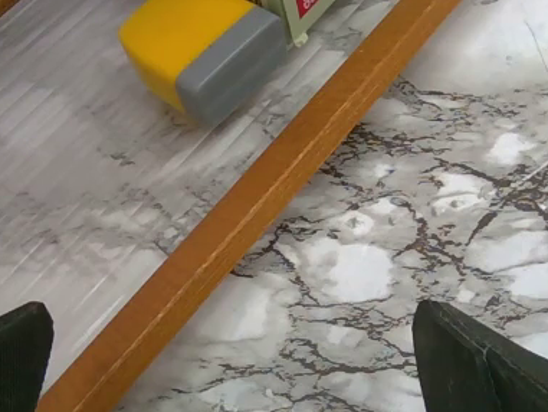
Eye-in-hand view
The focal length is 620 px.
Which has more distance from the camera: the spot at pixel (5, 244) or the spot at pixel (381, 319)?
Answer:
The spot at pixel (5, 244) is further.
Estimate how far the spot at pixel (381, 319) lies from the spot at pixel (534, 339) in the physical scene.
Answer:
Somewhere around 4.4 centimeters.
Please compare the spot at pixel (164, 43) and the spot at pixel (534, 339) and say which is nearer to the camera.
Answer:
Should be the spot at pixel (534, 339).
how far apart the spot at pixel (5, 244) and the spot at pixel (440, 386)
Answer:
Around 16.7 centimeters, point to point.
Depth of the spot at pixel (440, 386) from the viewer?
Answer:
The camera is 12.9 centimeters from the spot at pixel (440, 386).
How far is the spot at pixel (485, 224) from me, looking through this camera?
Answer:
Somewhere near 20.3 centimeters.
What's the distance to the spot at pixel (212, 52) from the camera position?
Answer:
I'd say 21.2 centimeters.
